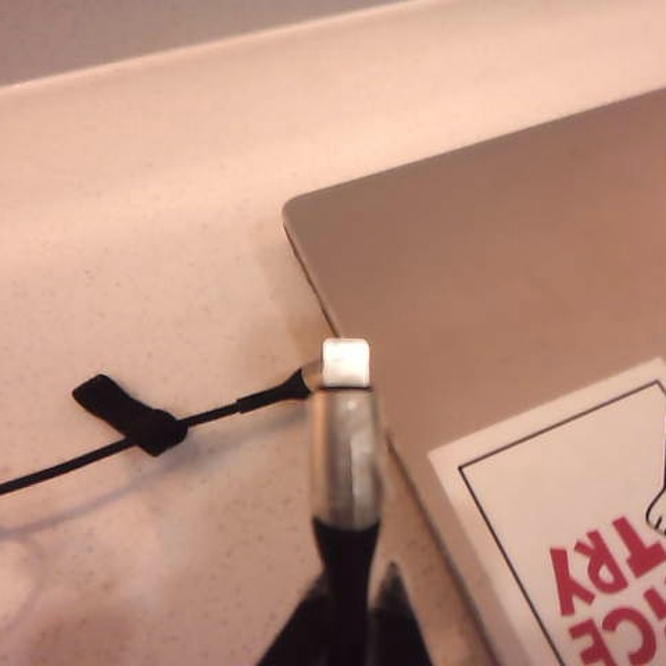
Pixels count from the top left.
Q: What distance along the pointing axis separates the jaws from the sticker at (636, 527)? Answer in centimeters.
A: The sticker at (636, 527): 7.1 cm.
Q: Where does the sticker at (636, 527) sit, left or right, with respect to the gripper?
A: Right.
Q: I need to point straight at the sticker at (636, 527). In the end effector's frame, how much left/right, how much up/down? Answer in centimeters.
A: Move the gripper 7.2 cm to the right and 6.1 cm down.
